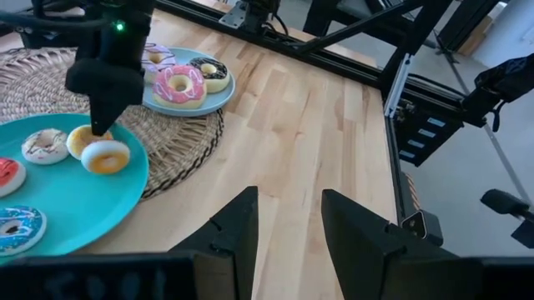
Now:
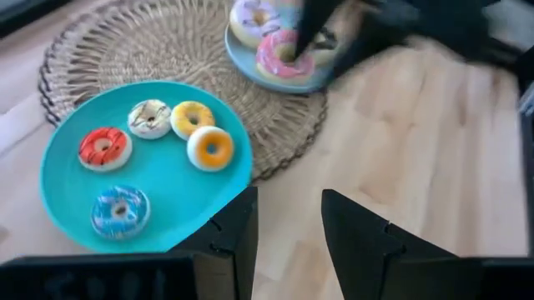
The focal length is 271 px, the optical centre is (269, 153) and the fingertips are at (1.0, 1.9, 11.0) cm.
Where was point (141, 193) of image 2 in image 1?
[36, 209]
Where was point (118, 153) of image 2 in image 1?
[9, 178]
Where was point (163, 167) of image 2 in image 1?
[61, 187]
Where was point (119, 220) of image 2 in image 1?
[10, 236]
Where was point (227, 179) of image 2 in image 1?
[126, 190]
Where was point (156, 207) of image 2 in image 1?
[53, 221]
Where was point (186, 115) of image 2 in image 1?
[82, 138]
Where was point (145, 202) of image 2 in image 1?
[41, 216]
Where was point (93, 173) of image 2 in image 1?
out of view
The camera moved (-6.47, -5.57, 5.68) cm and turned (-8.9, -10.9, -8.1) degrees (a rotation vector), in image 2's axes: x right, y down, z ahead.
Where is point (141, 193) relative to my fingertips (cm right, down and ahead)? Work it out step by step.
In image 1: (36, 209)
Lens distortion: small
Without the rotation = (36, 209) rotated by (8.9, 10.9, 8.1) degrees = (114, 137)
Parallax in y = 137 - 193 = -56 px
Pixels from centre = 137 - 153 = -16 px
Depth = (focal length * move down - pixels from centre * move ahead) / parallax = (271 * (-5.57) - (-16) * 5.68) / (-56) = (-1509.47 - (-90.88)) / (-56) = -1418.59 / (-56) = 25.3 cm
Right of the camera = (x - centre x) * depth / focal length = (141 - 269) * 25.3 / 271 = -11.9 cm
Down from the camera = (y - centre y) * depth / focal length = (193 - 153) * 25.3 / 271 = 3.7 cm
Offset = (right, down, depth) - fingertips = (-11.9, 3.7, 25.3) - (1.0, 1.9, 11.0) = (-12.9, 1.8, 14.3) cm
Would closing now pinch that exact spot? no
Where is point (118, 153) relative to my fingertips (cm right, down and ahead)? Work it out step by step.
In image 1: (9, 178)
Lens distortion: small
Without the rotation = (9, 178) rotated by (8.9, 10.9, 8.1) degrees = (94, 107)
Parallax in y = 107 - 153 = -46 px
Pixels from centre = 107 - 153 = -46 px
Depth = (focal length * move down - pixels from centre * move ahead) / parallax = (271 * (-5.57) - (-46) * 5.68) / (-46) = (-1509.47 - (-261.28)) / (-46) = -1248.19 / (-46) = 27.1 cm
Right of the camera = (x - centre x) * depth / focal length = (118 - 269) * 27.1 / 271 = -15.1 cm
Down from the camera = (y - centre y) * depth / focal length = (153 - 153) * 27.1 / 271 = 0.0 cm
Offset = (right, down, depth) - fingertips = (-15.1, 0.0, 27.1) - (1.0, 1.9, 11.0) = (-16.1, -1.9, 16.1) cm
Would closing now pinch that exact spot? no
